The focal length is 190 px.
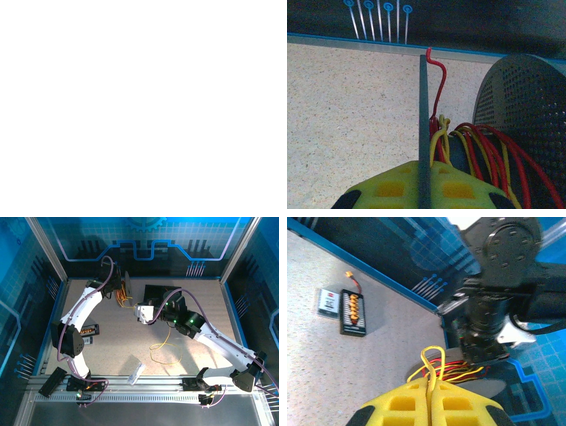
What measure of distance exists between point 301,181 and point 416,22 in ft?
1.18

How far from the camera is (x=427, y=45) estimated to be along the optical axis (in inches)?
17.55

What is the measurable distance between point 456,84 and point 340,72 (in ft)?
0.81

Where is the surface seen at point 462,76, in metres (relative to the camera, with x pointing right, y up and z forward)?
(0.080, 0.063, 0.415)

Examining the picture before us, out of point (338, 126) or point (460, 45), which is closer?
point (338, 126)

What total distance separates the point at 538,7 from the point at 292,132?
1.653 ft

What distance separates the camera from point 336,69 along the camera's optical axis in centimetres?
37.9

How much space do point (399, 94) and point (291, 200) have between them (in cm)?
25.2

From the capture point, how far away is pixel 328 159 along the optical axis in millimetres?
313

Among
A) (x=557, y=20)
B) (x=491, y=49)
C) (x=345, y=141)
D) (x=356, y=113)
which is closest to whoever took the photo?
(x=345, y=141)

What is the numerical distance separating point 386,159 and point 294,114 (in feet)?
0.62

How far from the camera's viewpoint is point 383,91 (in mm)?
374

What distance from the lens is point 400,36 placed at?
0.42 m

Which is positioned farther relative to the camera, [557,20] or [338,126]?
[557,20]

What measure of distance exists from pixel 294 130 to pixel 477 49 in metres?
0.42

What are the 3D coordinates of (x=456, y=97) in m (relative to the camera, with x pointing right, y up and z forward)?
(0.062, 0.015, 0.392)

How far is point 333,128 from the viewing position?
1.095ft

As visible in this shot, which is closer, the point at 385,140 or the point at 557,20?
the point at 385,140

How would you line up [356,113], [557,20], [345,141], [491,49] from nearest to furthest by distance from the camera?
[345,141], [356,113], [557,20], [491,49]

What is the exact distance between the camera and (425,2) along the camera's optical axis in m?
0.34

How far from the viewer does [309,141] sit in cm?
32.0

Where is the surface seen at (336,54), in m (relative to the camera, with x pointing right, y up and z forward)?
(-0.194, 0.107, 0.392)

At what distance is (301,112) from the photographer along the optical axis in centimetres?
33.6
